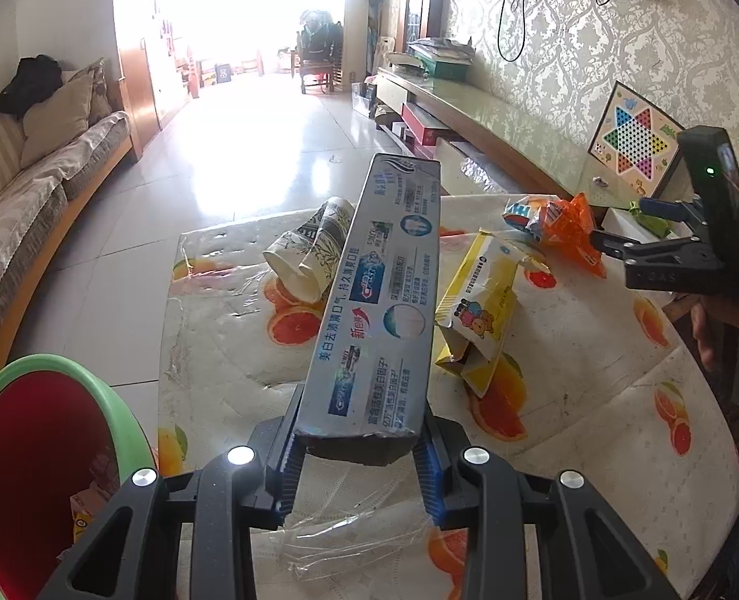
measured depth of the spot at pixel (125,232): 102.7 cm.
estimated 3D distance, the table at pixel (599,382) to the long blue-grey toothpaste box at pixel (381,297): 22.9 cm.
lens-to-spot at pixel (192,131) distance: 183.9 cm.
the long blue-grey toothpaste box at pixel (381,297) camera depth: 11.1 cm.
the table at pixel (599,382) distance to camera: 21.9 cm.
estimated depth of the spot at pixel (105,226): 105.6 cm.
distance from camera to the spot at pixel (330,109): 210.7 cm.
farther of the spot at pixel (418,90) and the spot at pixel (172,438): The spot at pixel (418,90).
